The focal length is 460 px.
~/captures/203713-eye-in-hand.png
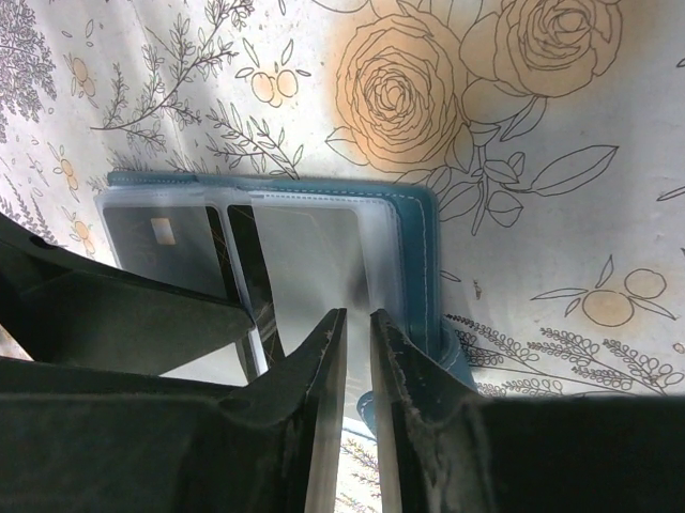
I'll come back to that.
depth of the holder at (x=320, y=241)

approx. 6.0 inches

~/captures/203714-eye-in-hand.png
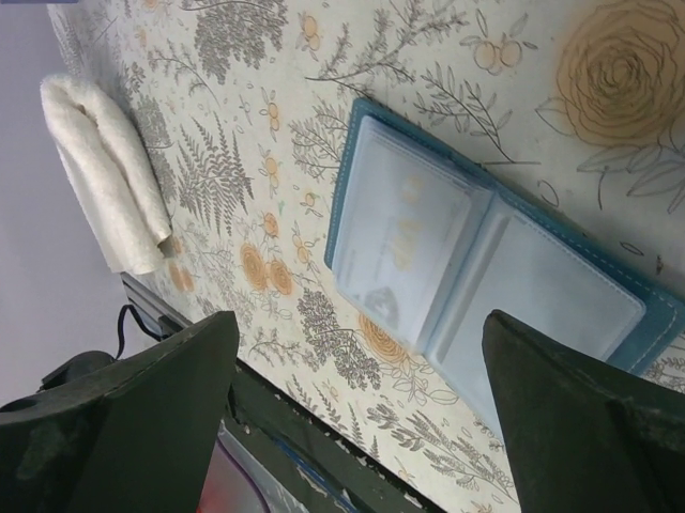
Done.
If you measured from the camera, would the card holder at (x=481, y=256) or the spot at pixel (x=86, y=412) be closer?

the spot at pixel (x=86, y=412)

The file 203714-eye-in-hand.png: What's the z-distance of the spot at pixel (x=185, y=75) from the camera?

approx. 14.2 inches

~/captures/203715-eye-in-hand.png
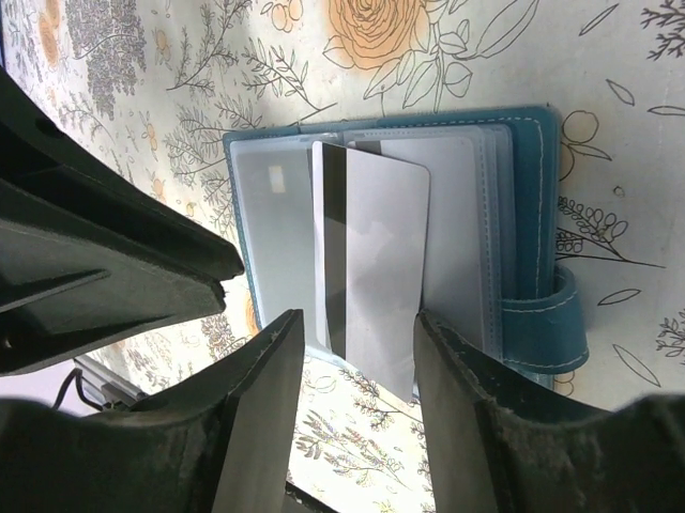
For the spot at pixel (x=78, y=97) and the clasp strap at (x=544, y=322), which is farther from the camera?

the spot at pixel (x=78, y=97)

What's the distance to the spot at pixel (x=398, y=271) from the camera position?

approx. 5.9 inches

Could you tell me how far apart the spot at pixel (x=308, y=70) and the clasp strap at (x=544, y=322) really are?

approx. 4.8 inches

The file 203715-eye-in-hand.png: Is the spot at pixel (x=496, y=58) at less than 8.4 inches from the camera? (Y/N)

Y

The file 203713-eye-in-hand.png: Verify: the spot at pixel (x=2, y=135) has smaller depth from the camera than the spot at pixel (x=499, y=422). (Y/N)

N

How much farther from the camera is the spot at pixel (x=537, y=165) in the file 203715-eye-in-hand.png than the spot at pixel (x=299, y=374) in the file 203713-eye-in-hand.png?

1.0 inches

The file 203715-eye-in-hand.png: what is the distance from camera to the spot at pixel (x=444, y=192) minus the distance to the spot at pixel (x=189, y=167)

approx. -5.6 inches

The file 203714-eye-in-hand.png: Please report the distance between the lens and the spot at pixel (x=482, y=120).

approx. 6.8 inches

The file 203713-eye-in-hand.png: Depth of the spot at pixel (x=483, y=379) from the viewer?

approx. 5.7 inches

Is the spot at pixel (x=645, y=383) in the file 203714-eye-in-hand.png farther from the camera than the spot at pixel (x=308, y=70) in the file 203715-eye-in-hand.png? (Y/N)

N

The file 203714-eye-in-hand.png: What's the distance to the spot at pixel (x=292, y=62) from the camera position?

approx. 10.0 inches

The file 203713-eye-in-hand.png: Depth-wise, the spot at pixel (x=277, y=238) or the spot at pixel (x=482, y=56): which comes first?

the spot at pixel (x=482, y=56)

